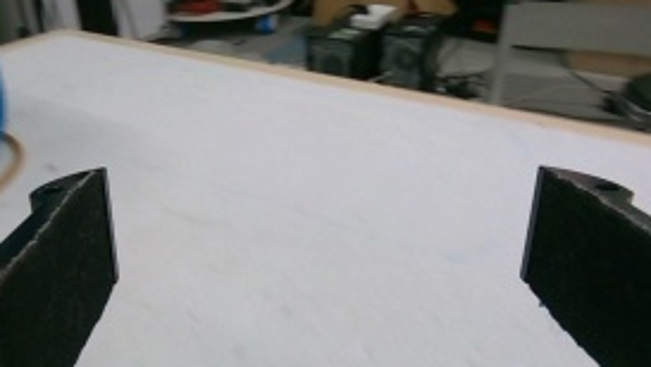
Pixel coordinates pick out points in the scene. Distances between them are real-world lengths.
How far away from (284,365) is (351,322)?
1.57 inches

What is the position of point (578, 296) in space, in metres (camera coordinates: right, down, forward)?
(0.043, 0.019, 0.094)

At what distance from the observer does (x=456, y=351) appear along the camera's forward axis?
0.775 feet

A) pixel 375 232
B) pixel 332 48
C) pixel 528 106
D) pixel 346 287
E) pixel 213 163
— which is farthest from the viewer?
pixel 528 106

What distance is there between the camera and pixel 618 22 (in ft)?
6.076

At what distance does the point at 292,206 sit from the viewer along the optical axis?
0.329 metres

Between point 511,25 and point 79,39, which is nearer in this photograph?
point 79,39

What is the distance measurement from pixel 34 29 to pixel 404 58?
4.826ft

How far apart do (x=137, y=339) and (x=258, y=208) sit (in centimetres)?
11.7

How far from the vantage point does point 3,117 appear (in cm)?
35.5

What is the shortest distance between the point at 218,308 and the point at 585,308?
189mm

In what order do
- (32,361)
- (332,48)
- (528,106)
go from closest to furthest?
(32,361) < (332,48) < (528,106)

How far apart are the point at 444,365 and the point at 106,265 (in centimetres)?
17.6

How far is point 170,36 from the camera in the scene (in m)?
2.754

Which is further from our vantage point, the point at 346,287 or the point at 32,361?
the point at 346,287

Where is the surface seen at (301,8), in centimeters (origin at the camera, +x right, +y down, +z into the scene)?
(-15.3, -108.1, 318.5)

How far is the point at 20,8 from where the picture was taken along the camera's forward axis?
194.7cm

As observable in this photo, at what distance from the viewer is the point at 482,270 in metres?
0.283

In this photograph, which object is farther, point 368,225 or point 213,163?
point 213,163

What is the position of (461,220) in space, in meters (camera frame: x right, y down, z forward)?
(0.080, 0.022, 0.322)

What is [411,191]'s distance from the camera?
1.135 ft

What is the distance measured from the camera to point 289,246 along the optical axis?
29.3 centimetres

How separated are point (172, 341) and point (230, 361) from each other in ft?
0.095
